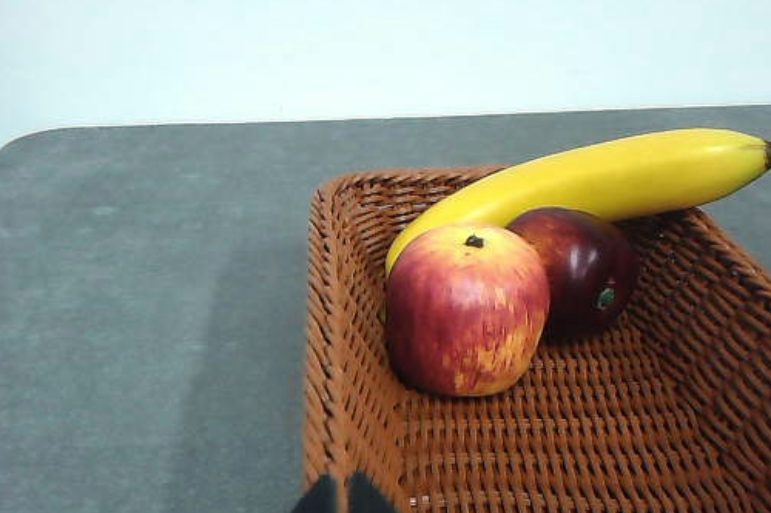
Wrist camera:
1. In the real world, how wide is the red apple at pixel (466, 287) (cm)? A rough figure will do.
Roughly 7 centimetres.
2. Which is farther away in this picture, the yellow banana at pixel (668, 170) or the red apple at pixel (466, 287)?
The yellow banana.
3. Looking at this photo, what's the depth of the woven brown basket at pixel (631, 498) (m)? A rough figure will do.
Roughly 0.27 metres.
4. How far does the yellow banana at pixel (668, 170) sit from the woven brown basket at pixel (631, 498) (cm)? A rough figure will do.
Roughly 16 centimetres.
